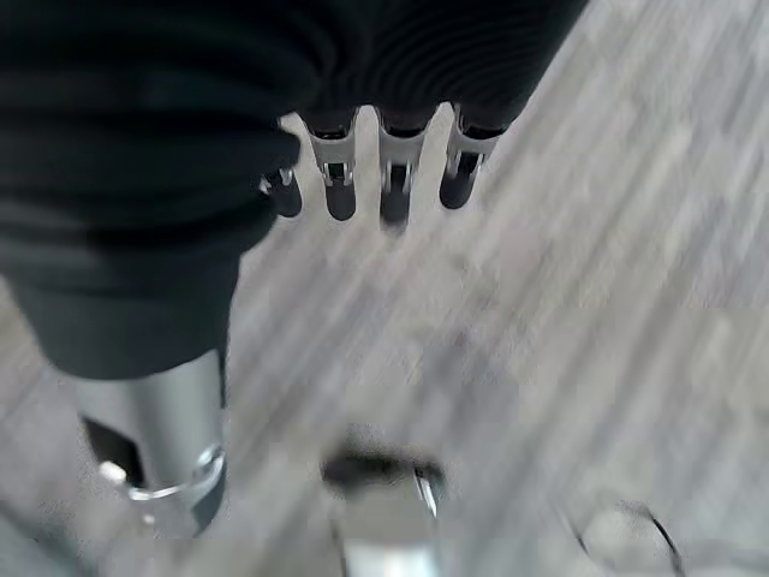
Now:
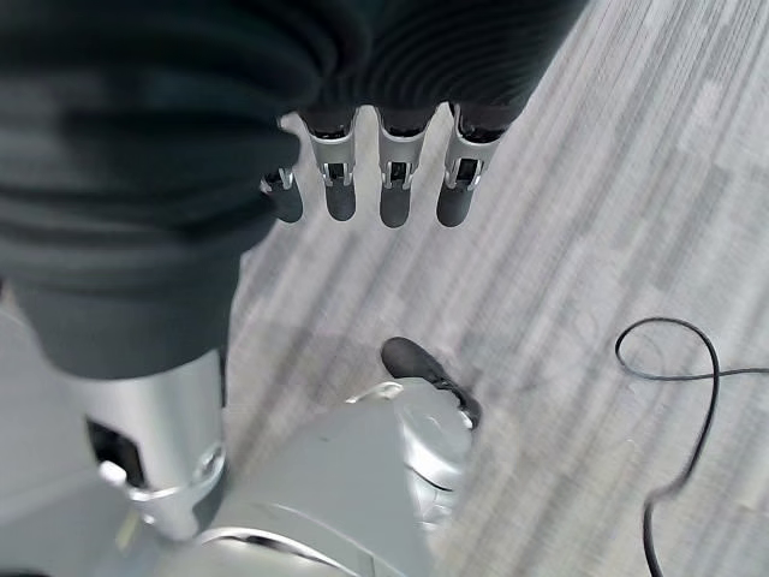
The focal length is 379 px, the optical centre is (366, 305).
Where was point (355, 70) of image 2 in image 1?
on the gripper
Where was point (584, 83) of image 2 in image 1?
[604, 274]
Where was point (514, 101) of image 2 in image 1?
on the gripper
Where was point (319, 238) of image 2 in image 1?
[308, 409]
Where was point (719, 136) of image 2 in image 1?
[735, 346]
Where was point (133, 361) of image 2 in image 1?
on the gripper
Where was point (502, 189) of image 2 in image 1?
[513, 378]
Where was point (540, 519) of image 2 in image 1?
out of view
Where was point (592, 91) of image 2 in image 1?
[612, 284]
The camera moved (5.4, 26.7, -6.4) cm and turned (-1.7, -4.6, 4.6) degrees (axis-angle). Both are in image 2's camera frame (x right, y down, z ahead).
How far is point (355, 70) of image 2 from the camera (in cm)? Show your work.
In image 1: it moves with the camera, so can't triangulate
Estimated depth ≈ 6.7 cm
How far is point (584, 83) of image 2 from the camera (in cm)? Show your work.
In image 1: (604, 274)
Lens distortion: small
Without the rotation = (604, 274) rotated by (1.7, 4.6, -4.6) degrees = (646, 239)
Shift in y = 239 - 83 = 156 px
Pixels from centre = 239 - 305 = -66 px
Depth = (focal length · move down - pixels from centre · move ahead) / shift = (379 · 26.7 - (-66) · (-6.4)) / 156 = (10119.3 - 422.4) / 156 = 9696.9 / 156 = 62.2 cm
